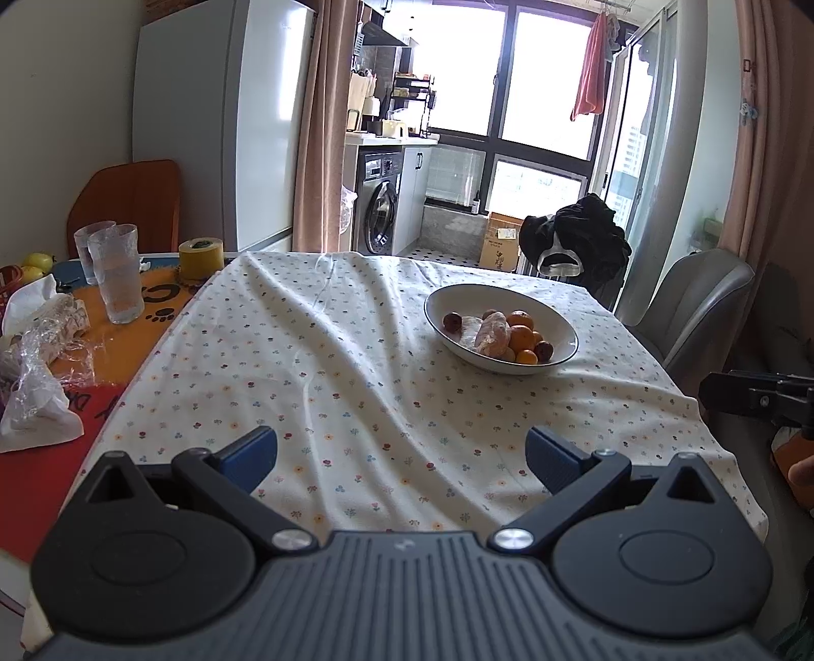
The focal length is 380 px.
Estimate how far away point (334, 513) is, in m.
0.26
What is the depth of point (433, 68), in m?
2.52
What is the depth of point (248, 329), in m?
0.45
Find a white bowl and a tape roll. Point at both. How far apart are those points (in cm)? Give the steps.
White bowl: at (464, 299), depth: about 54.8 cm
Tape roll: at (199, 256), depth: about 55.3 cm
Difference across the image: about 43.6 cm
Depth difference = 55.3 - 54.8 = 0.5 cm
Straight-line distance = sqrt(difference across the image^2 + depth difference^2) = sqrt(43.6^2 + 0.5^2) = 43.6 cm
